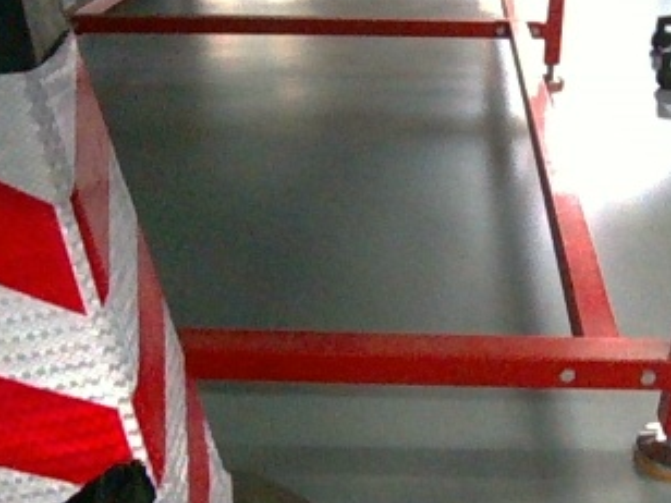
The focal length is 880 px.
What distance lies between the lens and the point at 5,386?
1.658ft

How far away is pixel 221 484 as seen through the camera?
68.7cm

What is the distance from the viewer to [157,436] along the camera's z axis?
554mm

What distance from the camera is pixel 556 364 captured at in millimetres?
818

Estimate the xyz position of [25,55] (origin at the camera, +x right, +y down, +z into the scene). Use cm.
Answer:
(-15.3, -9.7, 45.5)

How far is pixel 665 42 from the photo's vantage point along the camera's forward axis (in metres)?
2.185

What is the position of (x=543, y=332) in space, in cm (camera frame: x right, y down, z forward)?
(26.6, 10.3, 109.3)

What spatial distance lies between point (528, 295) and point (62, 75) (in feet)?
2.671

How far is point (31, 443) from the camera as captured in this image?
52.0cm

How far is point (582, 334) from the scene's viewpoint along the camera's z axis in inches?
33.74

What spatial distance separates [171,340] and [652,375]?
463mm

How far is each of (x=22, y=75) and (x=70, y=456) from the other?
0.220 m

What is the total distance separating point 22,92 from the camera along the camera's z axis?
45.8cm

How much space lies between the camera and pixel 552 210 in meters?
1.099

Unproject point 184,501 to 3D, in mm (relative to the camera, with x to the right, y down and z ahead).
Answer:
(-101, 169, 588)
